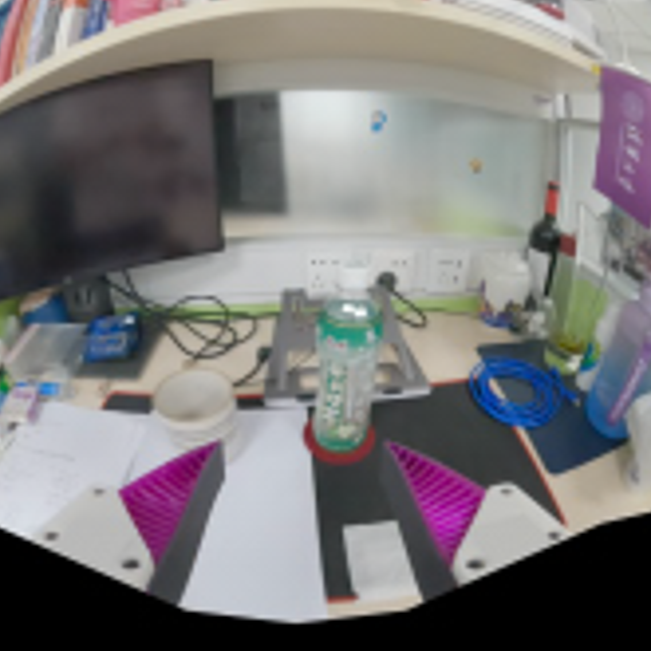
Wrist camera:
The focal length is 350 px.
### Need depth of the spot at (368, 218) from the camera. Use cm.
~60 centimeters.

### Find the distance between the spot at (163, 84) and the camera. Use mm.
~362 millimeters.

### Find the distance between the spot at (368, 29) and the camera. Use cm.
~28 centimeters.

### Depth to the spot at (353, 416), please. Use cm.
~34 centimeters.

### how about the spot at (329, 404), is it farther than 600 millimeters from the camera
No.

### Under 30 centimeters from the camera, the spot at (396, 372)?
No.

